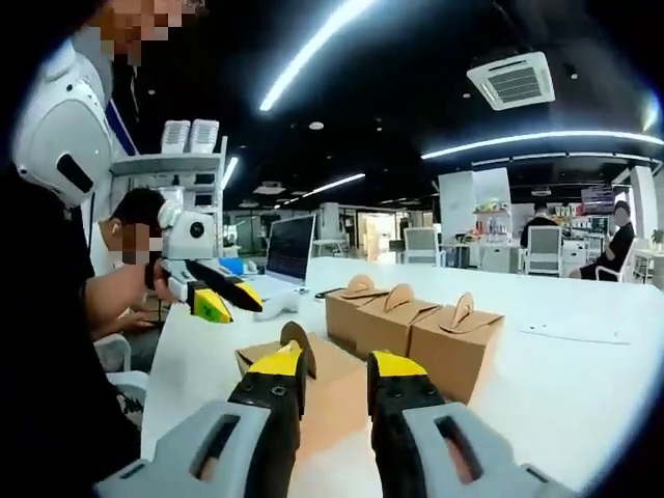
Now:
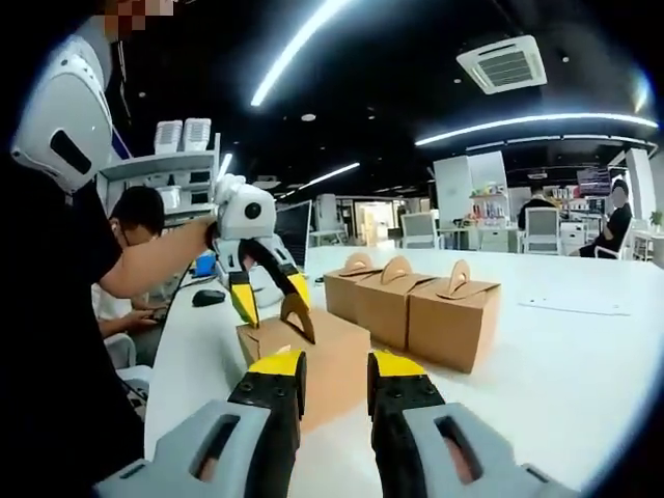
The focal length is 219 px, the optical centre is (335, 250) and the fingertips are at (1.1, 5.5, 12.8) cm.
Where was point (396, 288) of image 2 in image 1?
[399, 317]
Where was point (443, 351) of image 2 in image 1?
[443, 384]
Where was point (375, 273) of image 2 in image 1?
[377, 296]
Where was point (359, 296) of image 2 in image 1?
[360, 322]
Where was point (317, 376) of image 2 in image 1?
[316, 409]
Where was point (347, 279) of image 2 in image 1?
[349, 302]
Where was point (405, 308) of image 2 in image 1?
[406, 340]
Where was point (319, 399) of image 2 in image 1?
[316, 429]
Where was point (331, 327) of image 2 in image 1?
[331, 360]
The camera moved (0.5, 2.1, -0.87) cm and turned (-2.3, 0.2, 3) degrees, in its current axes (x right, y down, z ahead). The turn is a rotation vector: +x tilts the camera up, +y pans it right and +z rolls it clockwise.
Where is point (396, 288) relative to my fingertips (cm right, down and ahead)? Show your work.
In image 1: (399, 317)
Lens distortion: too large to triangulate
Estimated depth ~ 27.5 cm
Right of the camera ~ 7.9 cm
Down from the camera ~ 5.0 cm
From the fingertips = (right, down, depth) - fingertips = (7.9, 5.0, 27.5) - (1.1, 5.5, 12.8) = (6.8, -0.5, 14.7) cm
Between the fingers? no
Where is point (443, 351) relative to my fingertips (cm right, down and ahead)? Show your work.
In image 1: (443, 384)
Lens distortion: too large to triangulate
Estimated depth ~ 21.2 cm
Right of the camera ~ 12.4 cm
Down from the camera ~ 11.7 cm
From the fingertips = (right, down, depth) - fingertips = (12.4, 11.7, 21.2) - (1.1, 5.5, 12.8) = (11.3, 6.2, 8.4) cm
Between the fingers? no
